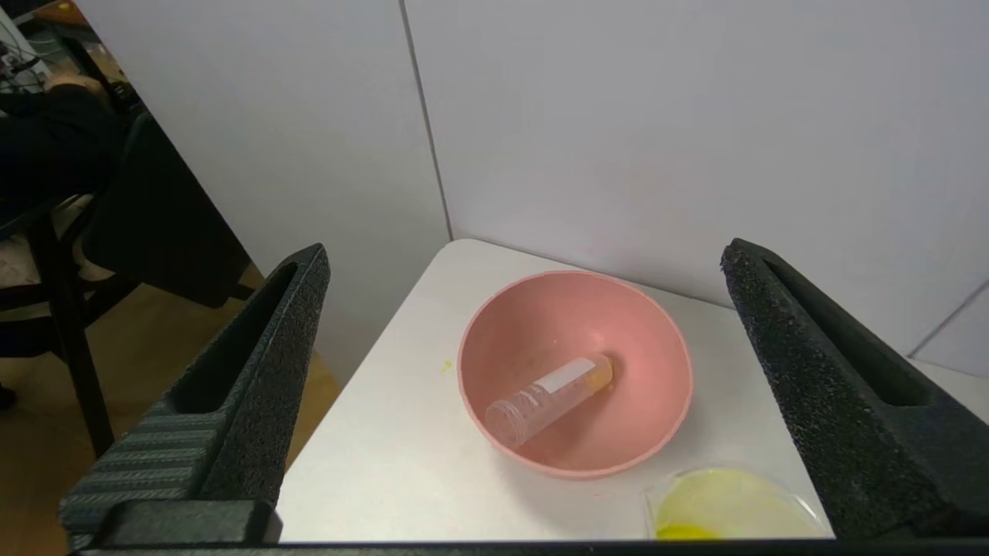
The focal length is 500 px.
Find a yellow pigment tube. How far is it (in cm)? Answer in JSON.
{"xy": [549, 398], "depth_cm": 33.2}
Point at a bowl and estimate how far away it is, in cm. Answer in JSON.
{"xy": [656, 432], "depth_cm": 29.9}
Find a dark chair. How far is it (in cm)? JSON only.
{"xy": [116, 232], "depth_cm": 80.1}
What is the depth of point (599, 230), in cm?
42.0
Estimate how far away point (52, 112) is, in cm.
77.8
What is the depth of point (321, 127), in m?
0.472
